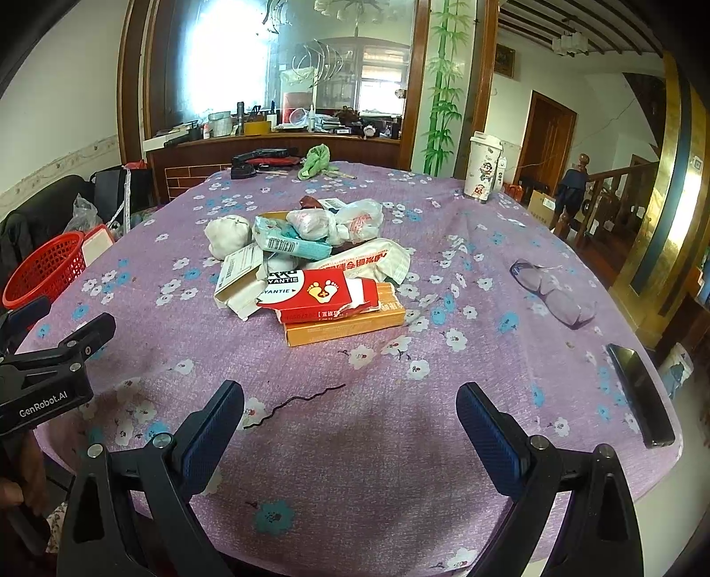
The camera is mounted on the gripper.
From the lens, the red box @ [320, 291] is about 207mm away.
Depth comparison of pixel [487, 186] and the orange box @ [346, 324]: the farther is pixel [487, 186].
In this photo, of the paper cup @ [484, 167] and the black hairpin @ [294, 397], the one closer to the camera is the black hairpin.
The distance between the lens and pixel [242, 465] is 133mm.
